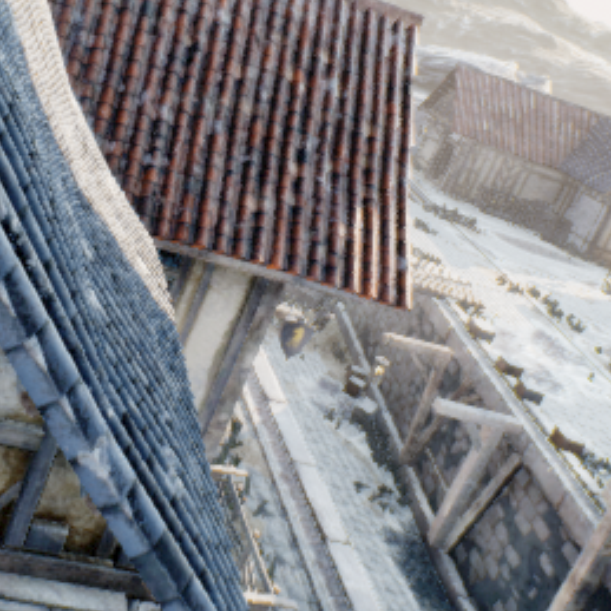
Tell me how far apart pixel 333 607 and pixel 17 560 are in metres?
6.70

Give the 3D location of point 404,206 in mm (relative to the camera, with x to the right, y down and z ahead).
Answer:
(1098, -1201, 9043)

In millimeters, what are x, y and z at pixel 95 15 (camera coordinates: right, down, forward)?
(-2297, -3193, 7681)

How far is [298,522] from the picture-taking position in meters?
10.4

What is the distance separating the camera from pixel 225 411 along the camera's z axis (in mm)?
9358

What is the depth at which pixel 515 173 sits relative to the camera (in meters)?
38.5

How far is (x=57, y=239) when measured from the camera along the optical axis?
8.77 feet

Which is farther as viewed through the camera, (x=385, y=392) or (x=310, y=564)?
(x=385, y=392)

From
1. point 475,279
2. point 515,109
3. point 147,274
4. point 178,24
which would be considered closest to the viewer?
point 147,274

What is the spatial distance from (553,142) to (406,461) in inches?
981

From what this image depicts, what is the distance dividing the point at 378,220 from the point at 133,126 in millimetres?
3013

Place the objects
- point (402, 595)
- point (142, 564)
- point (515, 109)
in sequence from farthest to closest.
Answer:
point (515, 109) > point (402, 595) > point (142, 564)

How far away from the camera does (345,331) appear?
25.5 m

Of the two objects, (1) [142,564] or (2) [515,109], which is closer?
(1) [142,564]

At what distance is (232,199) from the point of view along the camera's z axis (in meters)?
8.02

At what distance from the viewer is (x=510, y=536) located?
51.4ft

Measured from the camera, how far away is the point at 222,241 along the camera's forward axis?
779 cm

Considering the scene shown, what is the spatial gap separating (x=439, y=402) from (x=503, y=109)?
88.3 ft

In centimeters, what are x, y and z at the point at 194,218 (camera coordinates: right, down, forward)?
(-116, -92, 776)

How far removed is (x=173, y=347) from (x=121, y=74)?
3879 mm

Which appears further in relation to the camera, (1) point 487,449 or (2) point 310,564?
(1) point 487,449

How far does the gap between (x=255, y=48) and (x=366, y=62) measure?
1495 millimetres

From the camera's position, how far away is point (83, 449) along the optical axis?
87.7 inches
